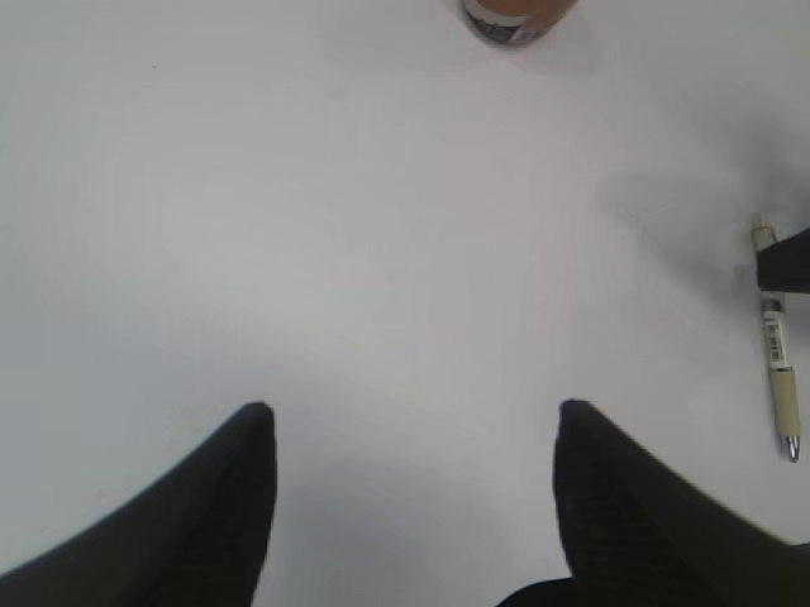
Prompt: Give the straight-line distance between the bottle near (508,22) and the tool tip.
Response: 25.5 centimeters.

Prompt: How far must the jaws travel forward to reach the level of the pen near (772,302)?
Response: 22.9 centimeters.

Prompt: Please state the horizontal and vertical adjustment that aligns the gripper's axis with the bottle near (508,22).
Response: Right: 4.7 centimeters / up: 8.2 centimeters.

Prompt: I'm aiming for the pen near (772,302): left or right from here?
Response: Right.

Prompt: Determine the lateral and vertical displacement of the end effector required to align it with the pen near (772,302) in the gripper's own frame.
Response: Right: 20.4 centimeters / down: 6.6 centimeters.

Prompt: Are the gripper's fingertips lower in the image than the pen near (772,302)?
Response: Yes.

